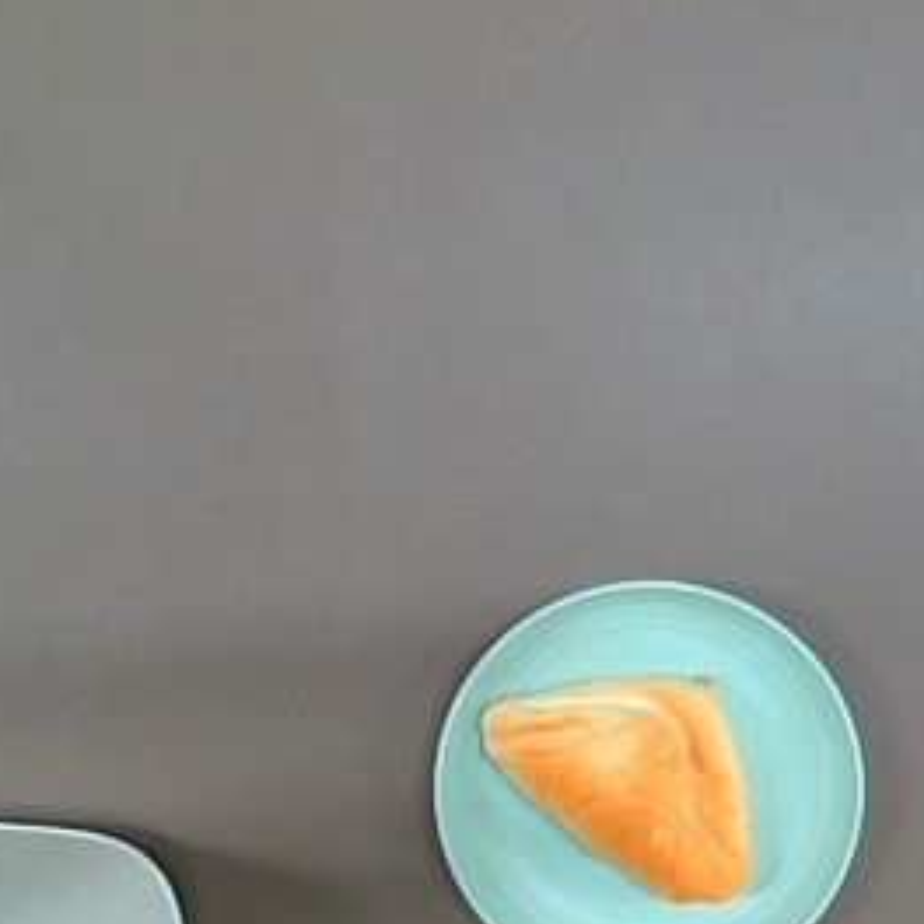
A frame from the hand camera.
In the sentence 'the orange pastry is ___ than the pale green plate near x=806, y=715', which word makes the sentence false, smaller or bigger? bigger
Would a gripper nudging the orange pastry straight to the image's vertical midline push it left or right? left
Viewed in portrait after a clockwise quarter-turn, does the orange pastry lie toward the top or bottom? bottom
Is a right pan the correct fix for the pale green plate near x=806, y=715 being off-centre? yes
Suppose the pale green plate near x=806, y=715 and a cup placed at the exact middle of the image trade positions. Which way does the cup travel, right or left? right
